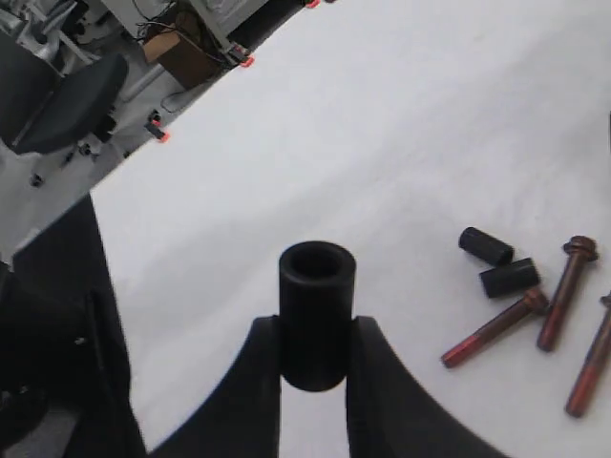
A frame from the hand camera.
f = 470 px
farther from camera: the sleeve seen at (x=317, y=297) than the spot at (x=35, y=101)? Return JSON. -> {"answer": false}
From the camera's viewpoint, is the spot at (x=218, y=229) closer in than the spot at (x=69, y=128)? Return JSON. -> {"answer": true}
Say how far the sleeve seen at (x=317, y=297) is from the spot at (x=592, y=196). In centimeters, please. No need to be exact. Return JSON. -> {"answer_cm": 29}
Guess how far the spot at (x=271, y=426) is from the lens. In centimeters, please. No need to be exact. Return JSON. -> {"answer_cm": 8}
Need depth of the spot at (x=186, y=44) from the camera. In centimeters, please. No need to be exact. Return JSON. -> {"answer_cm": 229}
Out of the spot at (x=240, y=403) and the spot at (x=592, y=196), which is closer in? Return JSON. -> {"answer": "spot at (x=240, y=403)"}
